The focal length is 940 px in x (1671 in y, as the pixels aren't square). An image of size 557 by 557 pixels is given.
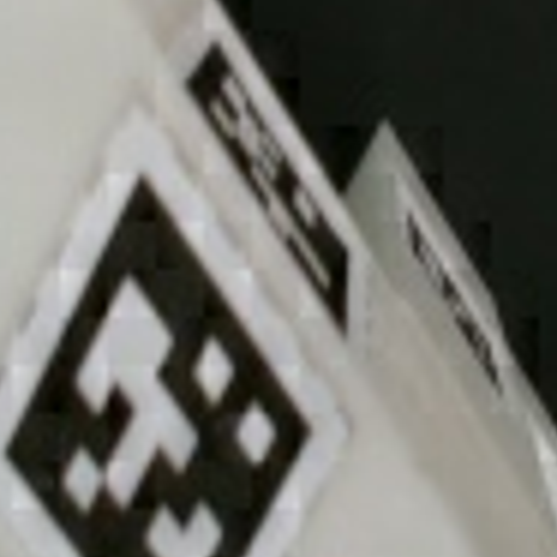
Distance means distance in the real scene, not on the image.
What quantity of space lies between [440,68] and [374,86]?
1.3 centimetres

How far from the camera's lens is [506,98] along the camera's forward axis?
0.582 ft

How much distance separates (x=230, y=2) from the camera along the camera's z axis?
7.06 inches

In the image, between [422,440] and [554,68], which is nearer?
[422,440]

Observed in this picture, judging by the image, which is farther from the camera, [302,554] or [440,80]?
[440,80]

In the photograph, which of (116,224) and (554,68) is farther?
(554,68)

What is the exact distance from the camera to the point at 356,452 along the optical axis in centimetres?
8.4

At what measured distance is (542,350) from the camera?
0.183 metres

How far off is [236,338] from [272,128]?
0.063 feet

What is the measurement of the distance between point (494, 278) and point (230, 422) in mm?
107

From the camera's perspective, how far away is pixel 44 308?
0.085 meters

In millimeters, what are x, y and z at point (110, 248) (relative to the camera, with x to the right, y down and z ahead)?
(-14, -1, 84)

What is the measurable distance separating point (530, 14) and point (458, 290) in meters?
0.042

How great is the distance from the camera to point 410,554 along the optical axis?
8.5 cm

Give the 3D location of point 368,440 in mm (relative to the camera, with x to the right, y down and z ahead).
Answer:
(8, 8, 84)

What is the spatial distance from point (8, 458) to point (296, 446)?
2.6cm

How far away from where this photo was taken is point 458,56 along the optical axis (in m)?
0.177

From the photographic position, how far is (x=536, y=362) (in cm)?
18.4

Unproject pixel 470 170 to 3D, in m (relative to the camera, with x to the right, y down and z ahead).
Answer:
(0.037, -0.012, 0.180)

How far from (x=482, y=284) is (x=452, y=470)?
3.52 inches

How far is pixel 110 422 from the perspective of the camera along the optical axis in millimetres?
86
